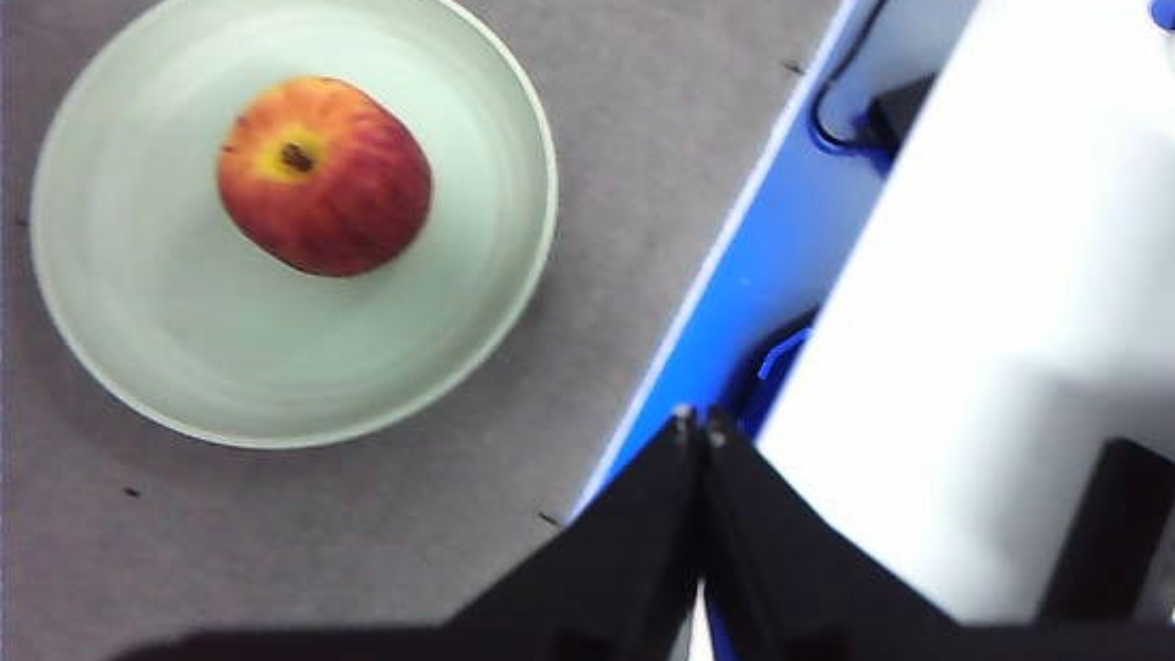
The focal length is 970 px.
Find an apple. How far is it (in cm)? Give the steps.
Pixel: (325, 180)
Endpoints: (241, 113), (406, 245)
Size in the image = sqrt((406 - 241)**2 + (245 - 113)**2) = 211 px
Physical size ~ 7.5 cm
Distance = focal length * physical size / size in the image = 970 * 7.5 / 211 = 34.5 cm
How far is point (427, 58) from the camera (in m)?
0.415
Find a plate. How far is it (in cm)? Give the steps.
Pixel: (235, 348)
Endpoints: (33, 203), (555, 203)
Size in the image = 555 - 33 = 522 px
Physical size ~ 19.5 cm
Distance = focal length * physical size / size in the image = 970 * 19.5 / 522 = 36.2 cm
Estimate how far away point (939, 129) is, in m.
0.441
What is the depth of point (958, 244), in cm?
42.6
